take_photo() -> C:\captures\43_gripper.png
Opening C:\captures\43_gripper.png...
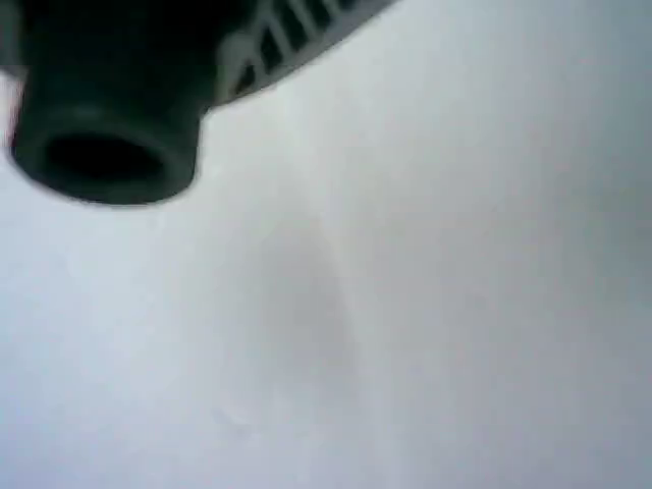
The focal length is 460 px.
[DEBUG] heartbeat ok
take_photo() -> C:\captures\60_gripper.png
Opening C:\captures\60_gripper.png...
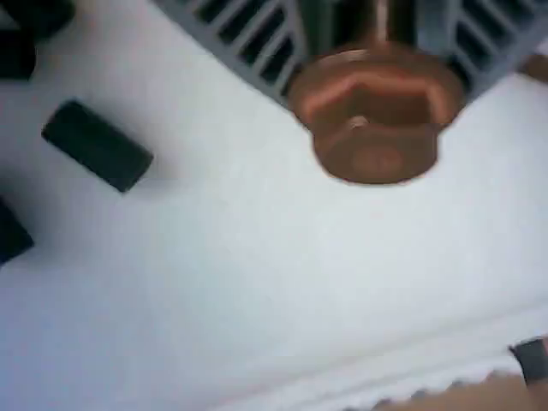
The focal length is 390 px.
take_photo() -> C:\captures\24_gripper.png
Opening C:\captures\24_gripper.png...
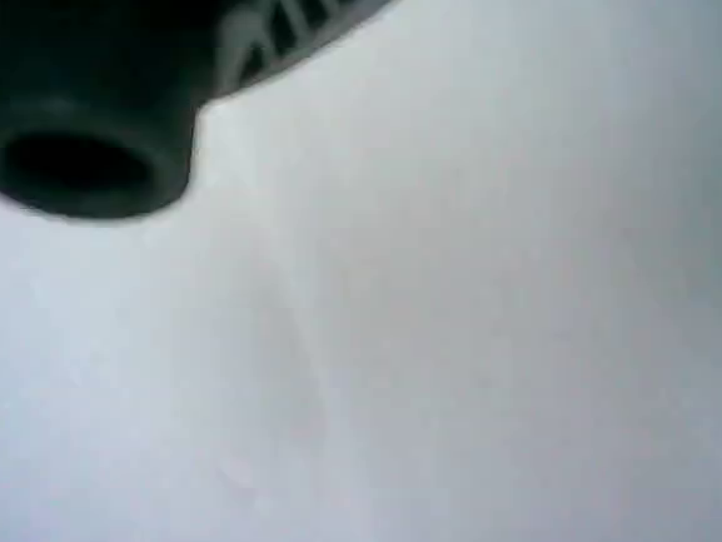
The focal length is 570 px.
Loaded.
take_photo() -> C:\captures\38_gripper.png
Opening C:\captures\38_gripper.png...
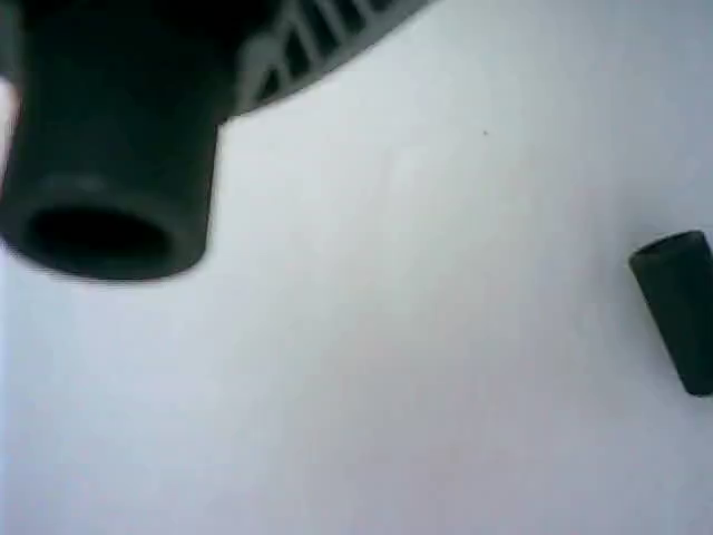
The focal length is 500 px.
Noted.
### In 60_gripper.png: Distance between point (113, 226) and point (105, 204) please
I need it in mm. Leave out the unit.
15

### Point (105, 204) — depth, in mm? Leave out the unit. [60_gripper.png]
242

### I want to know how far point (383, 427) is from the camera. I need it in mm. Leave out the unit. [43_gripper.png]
223

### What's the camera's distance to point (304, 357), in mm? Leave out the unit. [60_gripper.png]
238

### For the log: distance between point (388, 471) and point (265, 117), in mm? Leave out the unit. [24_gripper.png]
147

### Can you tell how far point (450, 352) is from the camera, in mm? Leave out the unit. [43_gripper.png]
220

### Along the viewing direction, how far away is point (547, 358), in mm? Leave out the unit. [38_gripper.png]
258

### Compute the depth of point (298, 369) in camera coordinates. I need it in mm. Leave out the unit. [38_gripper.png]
257

